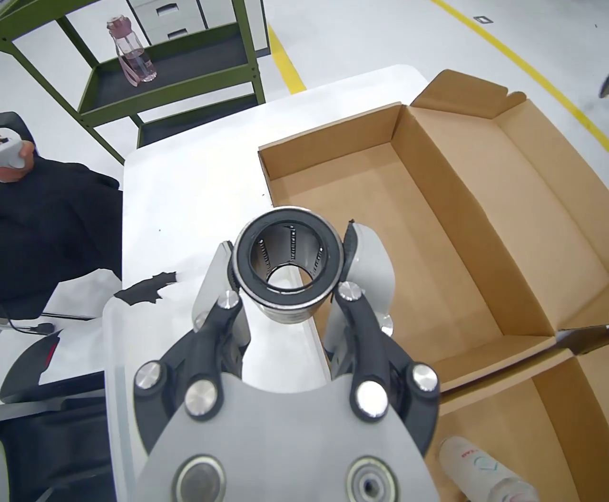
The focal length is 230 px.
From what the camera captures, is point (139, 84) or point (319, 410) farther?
point (139, 84)

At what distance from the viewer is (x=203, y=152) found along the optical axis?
0.404 metres

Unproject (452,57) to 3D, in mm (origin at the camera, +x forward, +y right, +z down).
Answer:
(1269, 965, -1112)

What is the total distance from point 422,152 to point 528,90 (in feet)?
5.184

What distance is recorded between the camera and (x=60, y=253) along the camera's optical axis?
1.365ft

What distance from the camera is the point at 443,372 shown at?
20.5 centimetres

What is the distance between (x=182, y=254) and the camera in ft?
1.112

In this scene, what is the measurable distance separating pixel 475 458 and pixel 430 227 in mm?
240

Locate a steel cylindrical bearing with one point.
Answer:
(289, 266)

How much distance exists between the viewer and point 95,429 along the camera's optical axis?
20.35 inches

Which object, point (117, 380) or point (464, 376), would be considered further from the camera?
point (117, 380)

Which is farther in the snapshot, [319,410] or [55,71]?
[55,71]

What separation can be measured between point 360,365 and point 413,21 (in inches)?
88.58

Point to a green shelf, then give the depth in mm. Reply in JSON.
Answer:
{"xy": [171, 62], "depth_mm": 856}

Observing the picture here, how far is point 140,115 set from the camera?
1357 millimetres

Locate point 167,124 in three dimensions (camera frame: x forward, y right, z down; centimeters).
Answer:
(107.3, -61.2, -56.0)

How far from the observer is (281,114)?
0.409 metres

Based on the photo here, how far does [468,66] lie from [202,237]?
1.786 metres

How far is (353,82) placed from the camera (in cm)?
41.4
